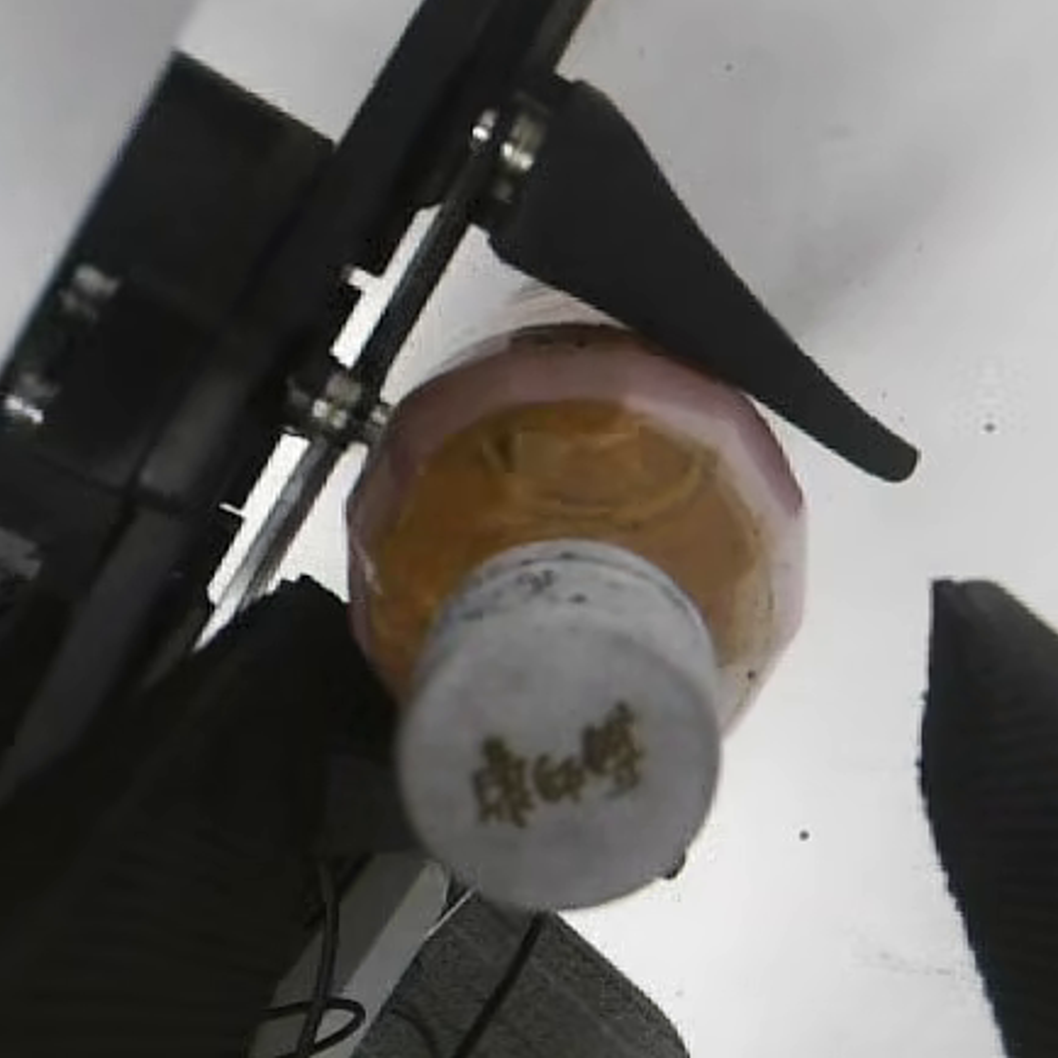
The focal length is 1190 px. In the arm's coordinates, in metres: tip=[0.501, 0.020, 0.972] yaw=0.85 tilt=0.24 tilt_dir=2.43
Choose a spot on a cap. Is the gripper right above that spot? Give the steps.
Cap: pixel (561, 727)
Where the gripper would land: (632, 677)
Offset right in the image ≈ -0.006 m
Offset up in the image ≈ 0.004 m
Image right, in the arm's axes = (cos(yaw), sin(yaw)) = (cos(0.85), sin(0.85)) = (0.660, 0.751)
Image up, in the arm's axes = (-sin(yaw), cos(yaw)) = (-0.751, 0.660)
Move = offset right * image right + offset up * image up = -0.006 * (0.660, 0.751) + 0.004 * (-0.751, 0.660) = (-0.007, -0.002) m
Target = tip + move = (0.501, 0.020) + (-0.007, -0.002) = (0.494, 0.018) m
Length of the move = sqrt((-0.007)^2 + (-0.002)^2) = 0.007 m
Lined up (within 0.02 m)? 0.007 < 0.02, so yes
